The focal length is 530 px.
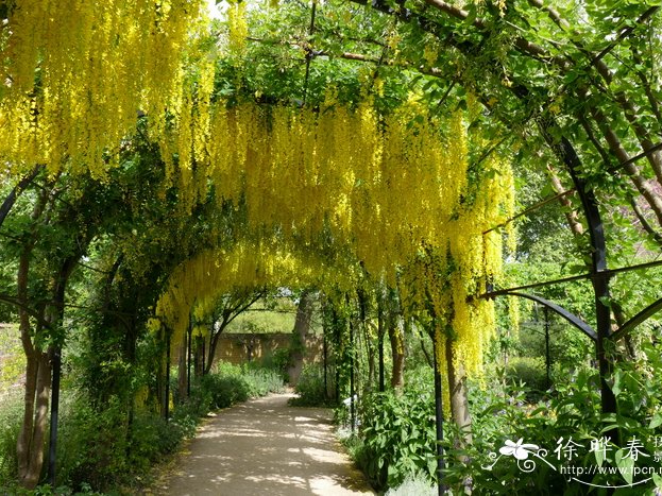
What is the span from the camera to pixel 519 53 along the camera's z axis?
7.34ft

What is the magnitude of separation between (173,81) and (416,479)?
3.75m

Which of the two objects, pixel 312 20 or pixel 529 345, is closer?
pixel 312 20

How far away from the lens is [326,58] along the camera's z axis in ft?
11.1

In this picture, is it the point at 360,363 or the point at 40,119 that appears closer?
the point at 40,119

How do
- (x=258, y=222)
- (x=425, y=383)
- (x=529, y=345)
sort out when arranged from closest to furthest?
(x=258, y=222)
(x=425, y=383)
(x=529, y=345)

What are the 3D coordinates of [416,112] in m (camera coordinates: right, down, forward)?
(0.56, -0.89, 3.44)

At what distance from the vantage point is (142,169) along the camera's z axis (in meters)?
4.19

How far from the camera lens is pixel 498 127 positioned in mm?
2355

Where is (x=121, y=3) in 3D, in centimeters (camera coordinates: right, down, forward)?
(-78, -92, 199)

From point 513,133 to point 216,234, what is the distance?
4.22 meters

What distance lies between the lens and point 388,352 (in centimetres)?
916

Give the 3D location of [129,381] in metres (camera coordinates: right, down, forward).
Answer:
(-1.99, 1.32, 5.23)

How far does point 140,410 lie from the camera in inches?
234

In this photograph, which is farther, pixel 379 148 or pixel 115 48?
pixel 379 148

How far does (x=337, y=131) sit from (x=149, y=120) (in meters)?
1.16

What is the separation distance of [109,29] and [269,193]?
2044 millimetres

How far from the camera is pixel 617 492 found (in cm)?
152

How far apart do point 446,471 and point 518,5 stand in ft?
6.45

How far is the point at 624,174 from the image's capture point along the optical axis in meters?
2.31

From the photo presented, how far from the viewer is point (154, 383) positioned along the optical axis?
6537 millimetres

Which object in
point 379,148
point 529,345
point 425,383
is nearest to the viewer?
point 379,148

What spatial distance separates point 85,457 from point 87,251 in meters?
1.74
